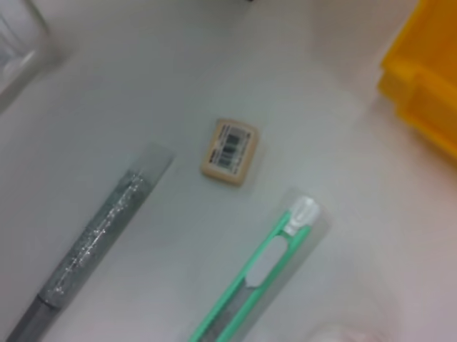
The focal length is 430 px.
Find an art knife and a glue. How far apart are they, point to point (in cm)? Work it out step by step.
Art knife: at (257, 278), depth: about 20.6 cm
Glue: at (93, 249), depth: about 22.4 cm
Offset across the image: about 8.4 cm
Depth offset = 22.4 - 20.6 = 1.8 cm
Total distance = sqrt(offset across the image^2 + depth offset^2) = sqrt(8.4^2 + 1.8^2) = 8.6 cm
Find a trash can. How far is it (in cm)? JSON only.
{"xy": [425, 93], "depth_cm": 17.9}
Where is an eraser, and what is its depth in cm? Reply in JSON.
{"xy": [228, 151], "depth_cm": 22.3}
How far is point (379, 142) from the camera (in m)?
0.228
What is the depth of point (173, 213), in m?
0.229
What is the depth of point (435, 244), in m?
0.213
